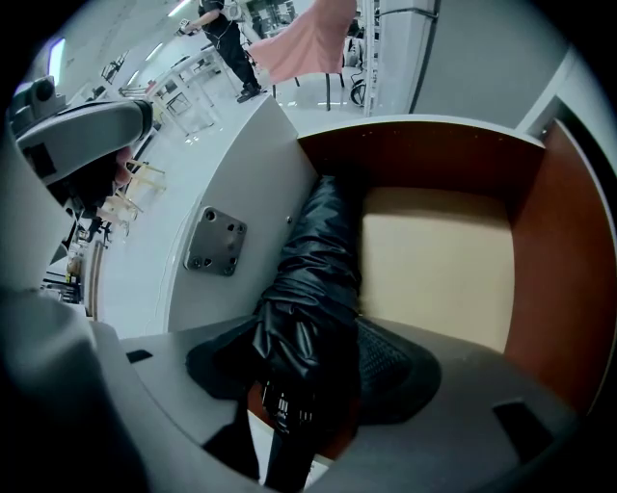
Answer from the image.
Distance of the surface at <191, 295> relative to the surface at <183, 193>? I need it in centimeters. 137.9 cm
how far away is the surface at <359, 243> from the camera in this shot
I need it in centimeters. 16.7 cm
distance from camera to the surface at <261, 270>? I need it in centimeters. 12.8 cm
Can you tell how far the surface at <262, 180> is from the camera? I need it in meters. 0.116 m
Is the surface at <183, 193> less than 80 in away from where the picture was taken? Yep
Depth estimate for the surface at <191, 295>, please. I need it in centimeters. 7.7 cm
